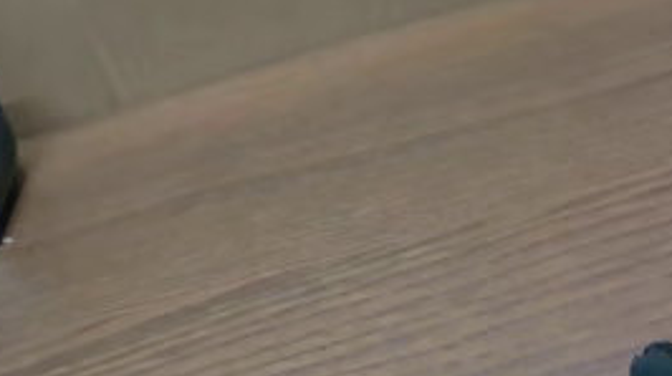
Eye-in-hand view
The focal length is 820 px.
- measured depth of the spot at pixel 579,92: 0.479 m.
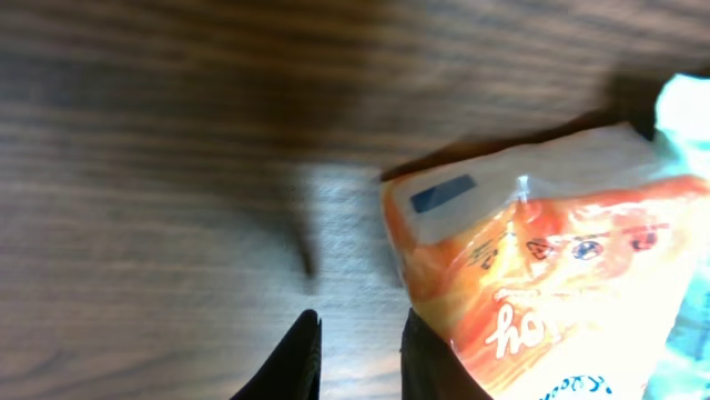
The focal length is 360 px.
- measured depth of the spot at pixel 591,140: 0.077 m.
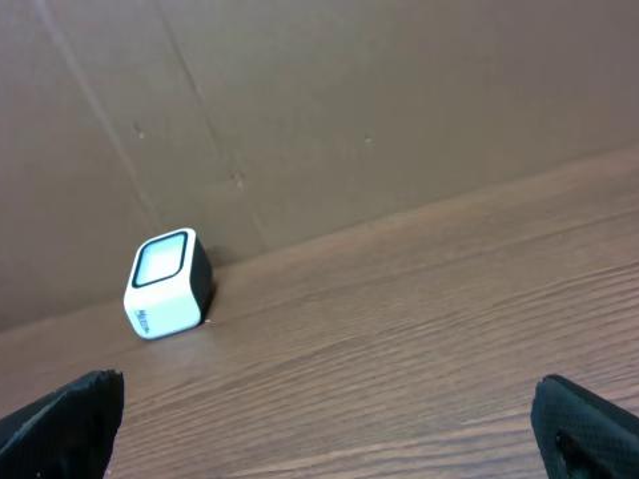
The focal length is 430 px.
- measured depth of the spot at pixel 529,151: 0.577 m.
